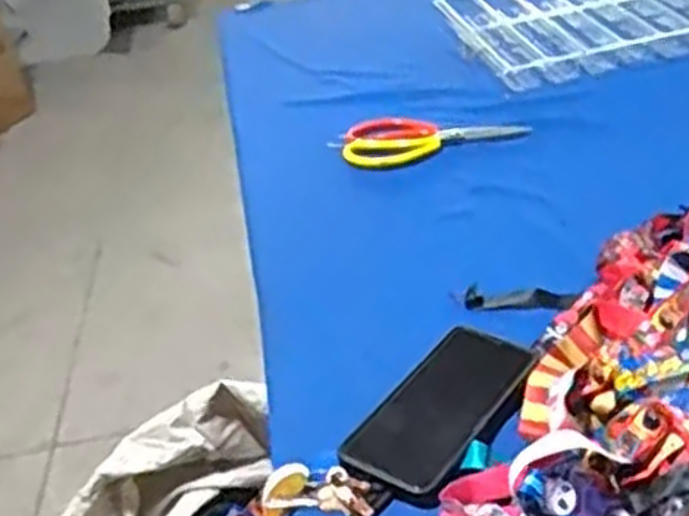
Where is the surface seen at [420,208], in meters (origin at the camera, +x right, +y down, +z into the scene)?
(0.081, -0.053, 1.011)

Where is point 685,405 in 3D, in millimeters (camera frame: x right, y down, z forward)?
(209, 90, 578)

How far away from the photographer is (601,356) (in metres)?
0.666

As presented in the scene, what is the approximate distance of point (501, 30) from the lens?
137.6 cm

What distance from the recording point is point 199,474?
122.0 cm

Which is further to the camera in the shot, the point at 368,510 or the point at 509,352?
the point at 509,352

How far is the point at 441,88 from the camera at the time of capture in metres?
1.254

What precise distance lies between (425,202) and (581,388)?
0.391 m

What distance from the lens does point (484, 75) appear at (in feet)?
4.153

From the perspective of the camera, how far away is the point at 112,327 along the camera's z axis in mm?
2203

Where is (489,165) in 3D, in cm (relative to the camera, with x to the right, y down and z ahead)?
(16.1, -10.3, 105.9)

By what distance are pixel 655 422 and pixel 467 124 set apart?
0.635 m

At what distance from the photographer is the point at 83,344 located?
2.190m

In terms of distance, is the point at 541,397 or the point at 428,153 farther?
the point at 428,153

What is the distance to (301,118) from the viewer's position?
1.230m

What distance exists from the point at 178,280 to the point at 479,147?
1.288m

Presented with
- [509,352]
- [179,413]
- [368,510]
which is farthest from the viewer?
[179,413]

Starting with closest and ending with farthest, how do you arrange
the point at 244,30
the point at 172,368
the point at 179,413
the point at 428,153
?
1. the point at 428,153
2. the point at 179,413
3. the point at 244,30
4. the point at 172,368

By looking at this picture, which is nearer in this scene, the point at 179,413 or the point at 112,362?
the point at 179,413

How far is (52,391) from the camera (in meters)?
2.092

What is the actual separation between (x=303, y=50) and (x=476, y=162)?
0.488 m

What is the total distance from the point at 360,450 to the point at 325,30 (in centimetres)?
99.4

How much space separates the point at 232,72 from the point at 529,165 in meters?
0.579
